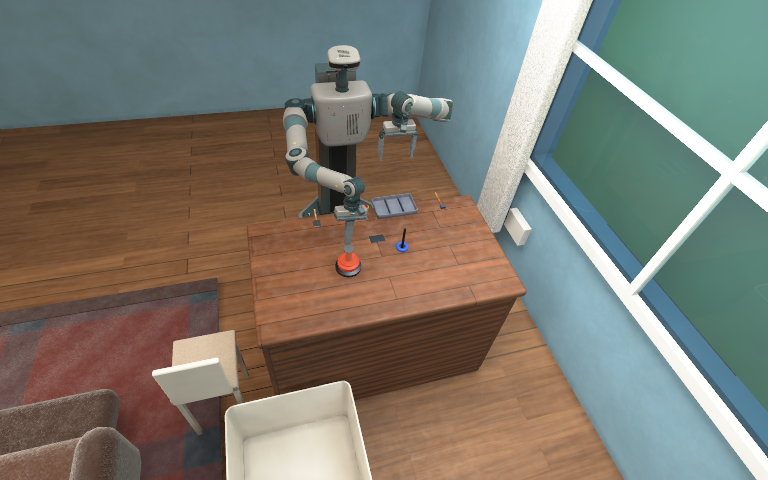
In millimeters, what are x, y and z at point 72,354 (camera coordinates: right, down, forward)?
(-1744, 641, 2396)

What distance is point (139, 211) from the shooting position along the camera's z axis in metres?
3.20

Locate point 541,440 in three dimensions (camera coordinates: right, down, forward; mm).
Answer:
(845, 1076, 2297)

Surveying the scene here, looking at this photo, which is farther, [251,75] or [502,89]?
[251,75]

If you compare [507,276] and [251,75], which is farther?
[251,75]

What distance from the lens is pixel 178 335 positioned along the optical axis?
2521 millimetres

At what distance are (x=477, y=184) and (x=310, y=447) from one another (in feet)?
7.03

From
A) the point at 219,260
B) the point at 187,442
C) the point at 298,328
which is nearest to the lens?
the point at 298,328

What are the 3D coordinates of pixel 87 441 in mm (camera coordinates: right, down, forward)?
(-989, 672, 1427)

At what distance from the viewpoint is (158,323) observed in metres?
2.56

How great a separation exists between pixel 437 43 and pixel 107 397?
3.37 metres

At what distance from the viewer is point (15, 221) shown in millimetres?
3043

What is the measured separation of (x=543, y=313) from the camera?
267.8 centimetres

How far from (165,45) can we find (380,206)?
2717 millimetres

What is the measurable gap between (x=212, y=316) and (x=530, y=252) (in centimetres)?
202.1

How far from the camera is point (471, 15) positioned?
9.791 ft

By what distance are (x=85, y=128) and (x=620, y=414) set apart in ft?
15.09

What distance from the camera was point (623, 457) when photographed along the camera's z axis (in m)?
2.18

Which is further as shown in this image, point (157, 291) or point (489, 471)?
point (157, 291)

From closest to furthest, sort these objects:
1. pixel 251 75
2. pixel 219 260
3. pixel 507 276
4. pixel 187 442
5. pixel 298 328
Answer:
pixel 298 328 < pixel 507 276 < pixel 187 442 < pixel 219 260 < pixel 251 75

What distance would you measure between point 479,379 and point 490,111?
5.766 feet

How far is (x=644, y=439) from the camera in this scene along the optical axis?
2022mm

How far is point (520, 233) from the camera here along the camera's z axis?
270.3 cm
